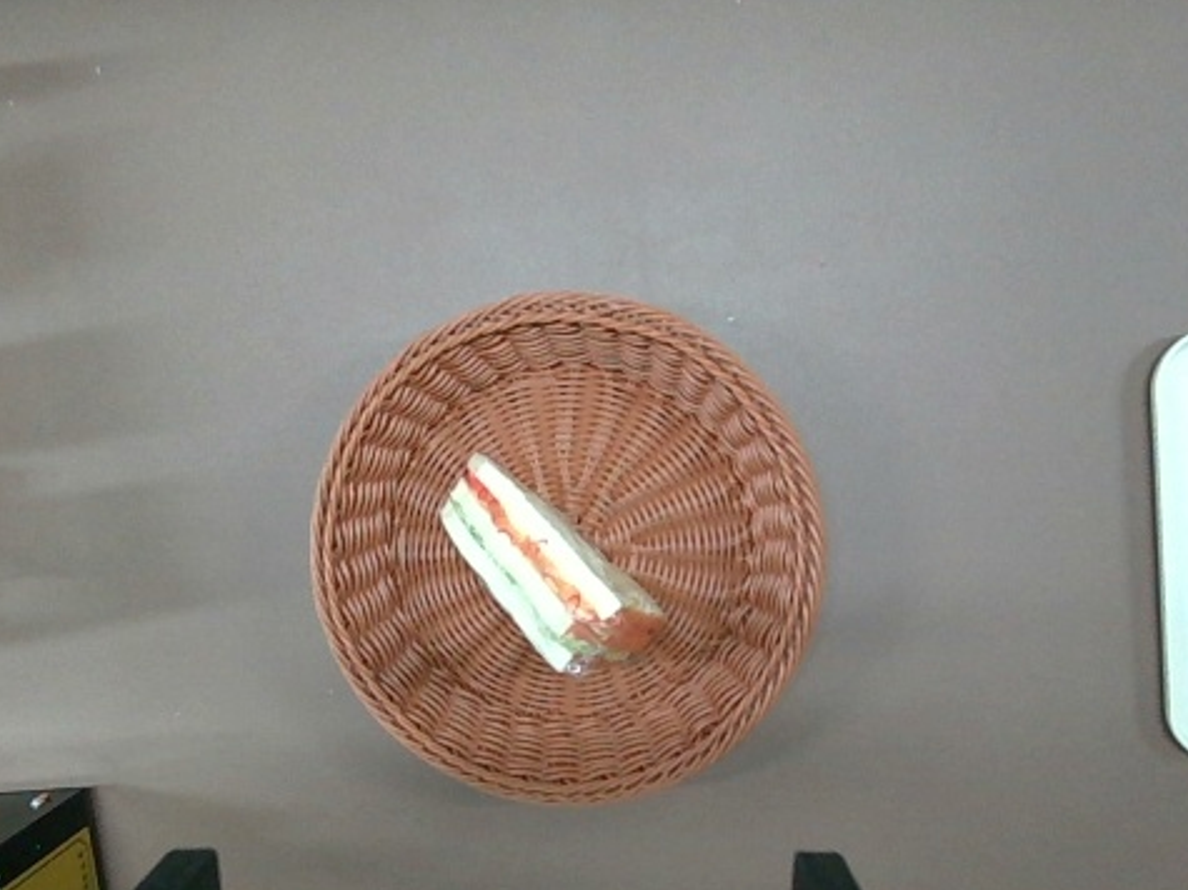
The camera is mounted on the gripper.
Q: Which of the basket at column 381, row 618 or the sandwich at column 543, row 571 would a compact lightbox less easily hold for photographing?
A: the basket
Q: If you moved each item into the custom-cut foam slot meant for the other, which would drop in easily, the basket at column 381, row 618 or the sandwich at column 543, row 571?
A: the sandwich
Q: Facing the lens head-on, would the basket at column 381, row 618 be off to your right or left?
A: right
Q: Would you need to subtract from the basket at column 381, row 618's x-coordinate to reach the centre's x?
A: no
